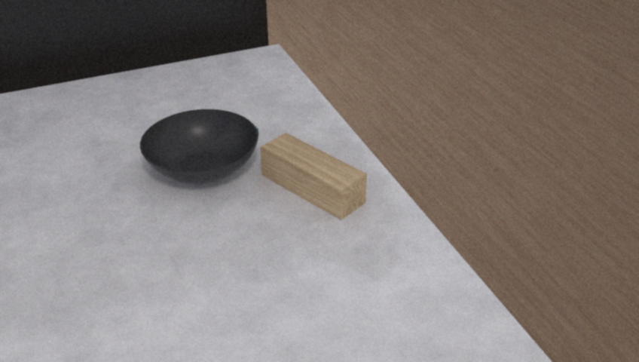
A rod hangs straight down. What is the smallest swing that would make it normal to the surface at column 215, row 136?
about 41 deg

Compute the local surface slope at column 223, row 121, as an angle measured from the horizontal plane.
about 62 deg

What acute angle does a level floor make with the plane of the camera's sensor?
about 54 deg

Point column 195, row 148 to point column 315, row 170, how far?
about 26 cm

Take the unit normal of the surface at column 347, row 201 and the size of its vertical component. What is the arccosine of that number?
about 90 deg

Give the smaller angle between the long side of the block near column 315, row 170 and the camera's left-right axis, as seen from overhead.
about 43 deg

